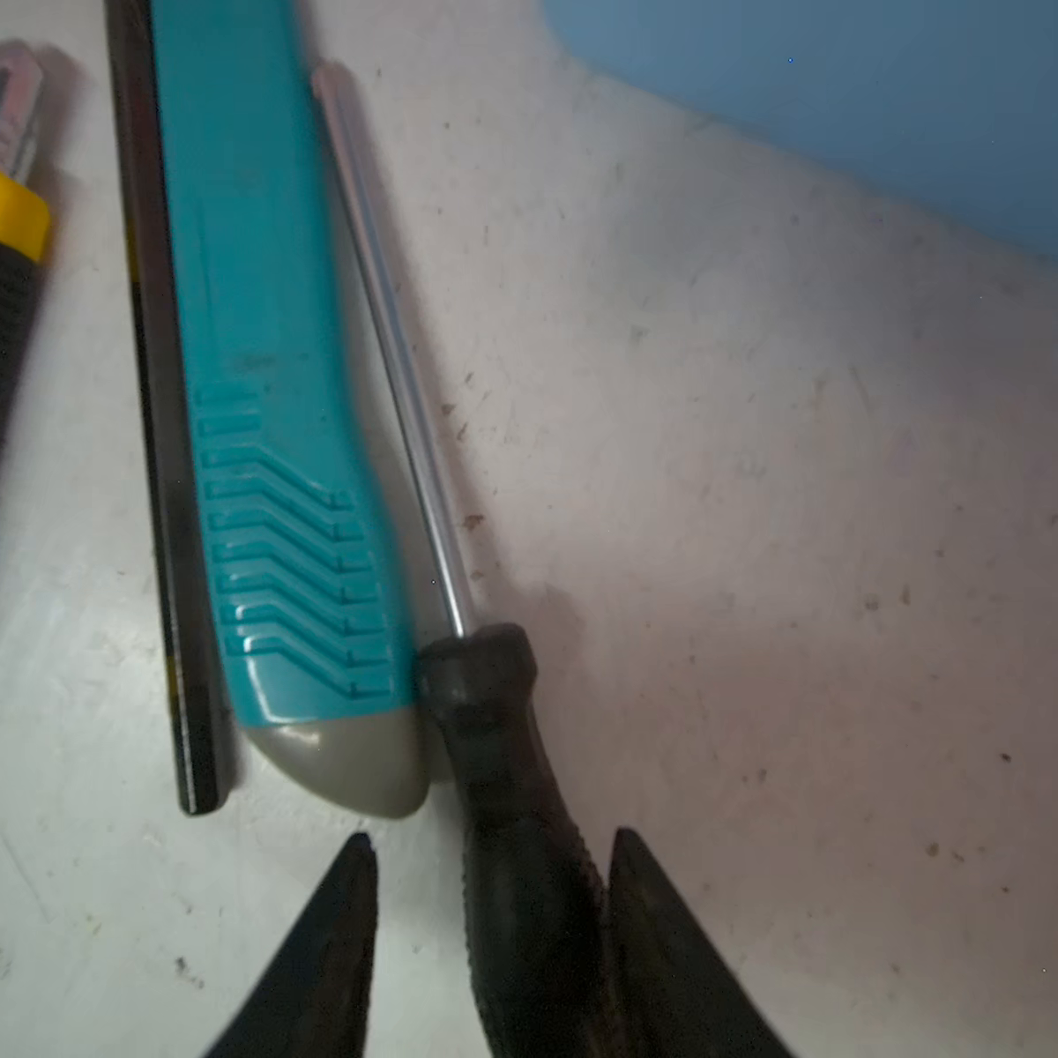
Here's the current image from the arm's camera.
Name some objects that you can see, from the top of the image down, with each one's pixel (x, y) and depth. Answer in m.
1. teal utility knife: [271, 521], 0.101 m
2. black pencil: [201, 715], 0.110 m
3. black handle screwdriver: [541, 977], 0.089 m

